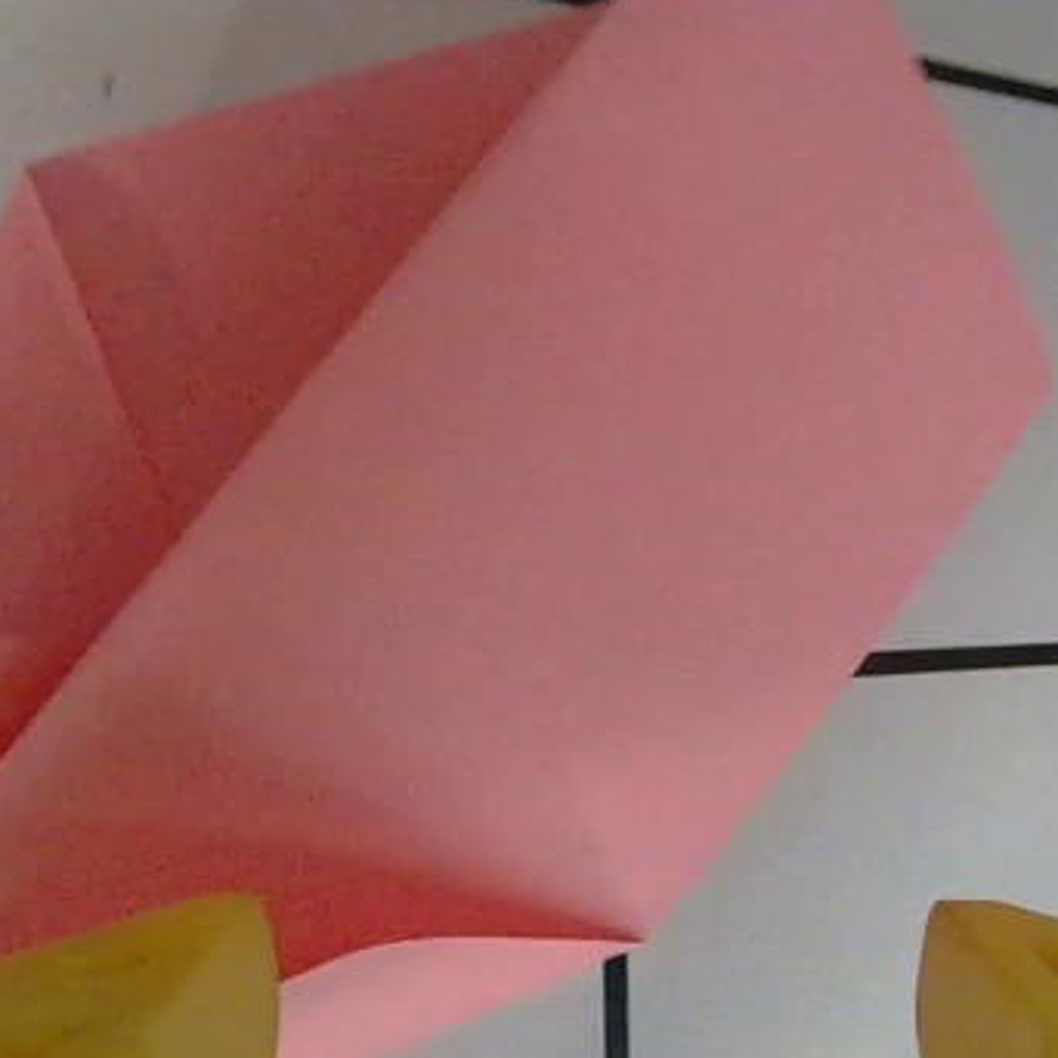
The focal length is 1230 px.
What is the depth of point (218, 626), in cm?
13.2
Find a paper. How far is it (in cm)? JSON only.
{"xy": [171, 660], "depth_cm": 13.1}
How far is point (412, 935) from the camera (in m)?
0.149
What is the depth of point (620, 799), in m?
0.165
